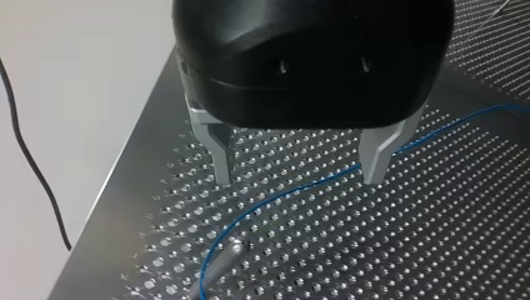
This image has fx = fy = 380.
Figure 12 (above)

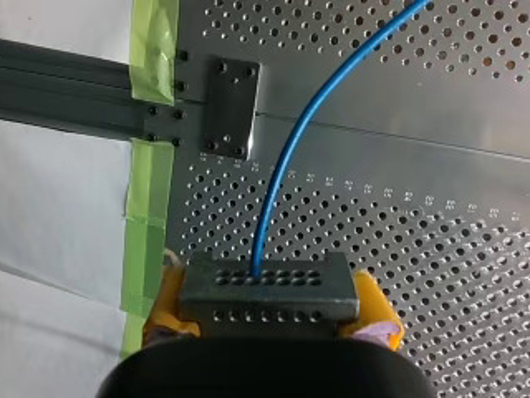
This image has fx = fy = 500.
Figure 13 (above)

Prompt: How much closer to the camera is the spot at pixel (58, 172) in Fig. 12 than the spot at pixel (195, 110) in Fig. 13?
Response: 17.0 centimetres

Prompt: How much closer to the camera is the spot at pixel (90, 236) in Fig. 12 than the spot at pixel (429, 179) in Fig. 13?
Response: 14.8 centimetres

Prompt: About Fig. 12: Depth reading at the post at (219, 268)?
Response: 25.3 centimetres

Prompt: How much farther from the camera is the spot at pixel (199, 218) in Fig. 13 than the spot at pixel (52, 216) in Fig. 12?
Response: 21.8 centimetres

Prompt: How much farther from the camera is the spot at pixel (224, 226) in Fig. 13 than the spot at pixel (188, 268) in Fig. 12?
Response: 19.5 centimetres

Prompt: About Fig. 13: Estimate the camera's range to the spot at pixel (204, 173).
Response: 54.5 centimetres

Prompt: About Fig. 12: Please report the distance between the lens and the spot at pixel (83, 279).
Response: 32.4 centimetres

